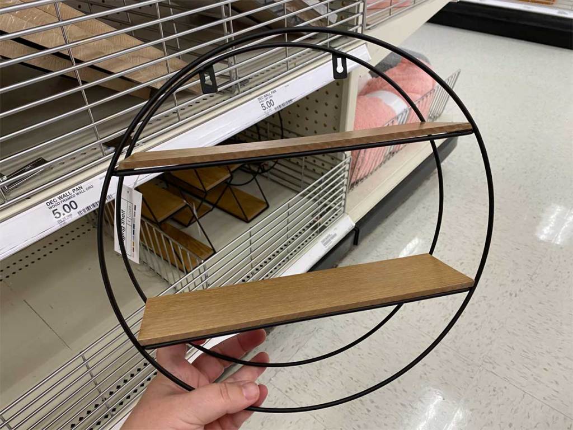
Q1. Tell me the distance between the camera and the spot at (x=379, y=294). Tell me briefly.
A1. Depth: 41.9 cm.

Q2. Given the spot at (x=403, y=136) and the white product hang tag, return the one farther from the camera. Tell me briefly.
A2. Farther: the white product hang tag

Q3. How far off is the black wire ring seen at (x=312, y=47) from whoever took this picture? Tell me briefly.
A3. About 40.8 cm.

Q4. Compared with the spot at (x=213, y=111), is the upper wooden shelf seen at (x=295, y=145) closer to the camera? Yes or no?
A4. yes

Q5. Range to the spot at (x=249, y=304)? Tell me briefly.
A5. Depth: 42.1 cm.

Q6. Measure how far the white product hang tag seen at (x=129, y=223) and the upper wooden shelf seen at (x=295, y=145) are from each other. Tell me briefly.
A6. Straight line: 16.3 cm.

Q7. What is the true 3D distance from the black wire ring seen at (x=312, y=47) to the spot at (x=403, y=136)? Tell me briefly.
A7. Around 10.4 cm, point to point.

